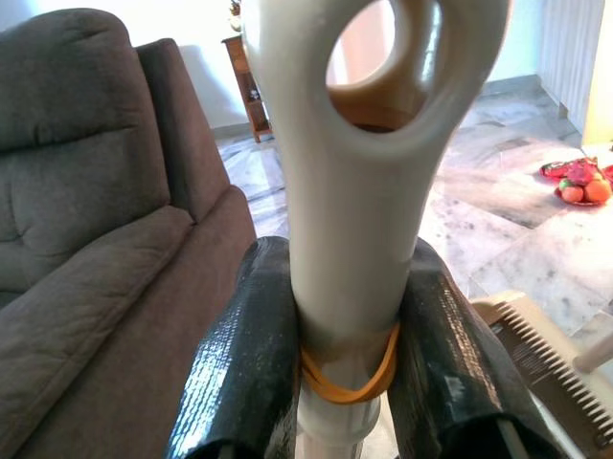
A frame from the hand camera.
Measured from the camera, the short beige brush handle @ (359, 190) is 74 mm away.
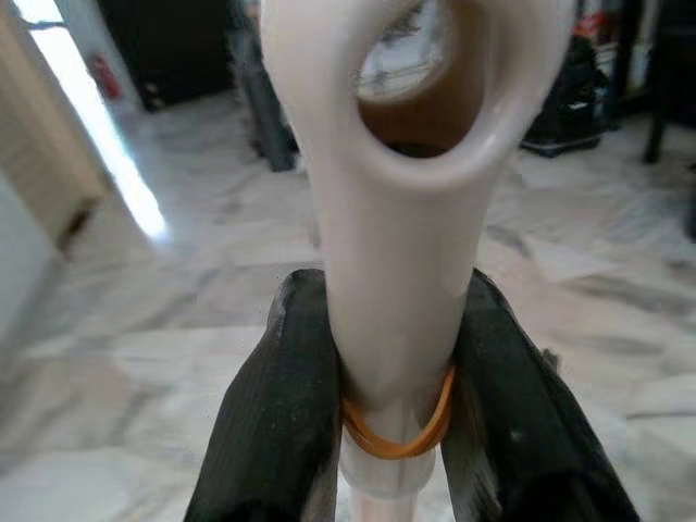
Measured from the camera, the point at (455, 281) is 61 mm away.
